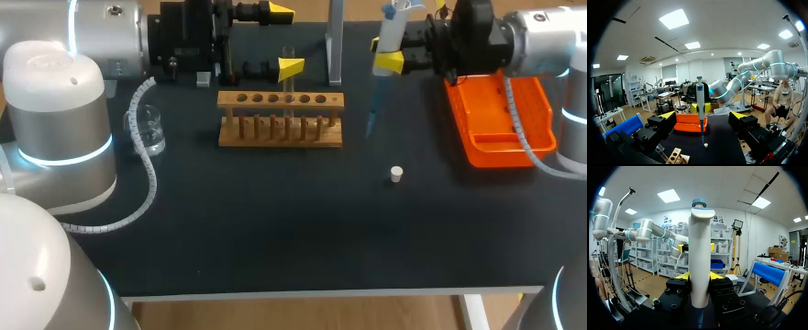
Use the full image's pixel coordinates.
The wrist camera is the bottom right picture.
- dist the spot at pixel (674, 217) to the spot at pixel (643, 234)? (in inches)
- About 100.0 inches, straight-line.
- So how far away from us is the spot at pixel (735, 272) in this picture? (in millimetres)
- 2127 millimetres, roughly.
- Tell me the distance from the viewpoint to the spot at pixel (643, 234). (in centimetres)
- I'd estimate 40.8 centimetres.
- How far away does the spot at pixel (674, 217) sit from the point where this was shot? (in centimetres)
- Depth: 262.0 centimetres.
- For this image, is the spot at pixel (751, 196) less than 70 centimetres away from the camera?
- No.
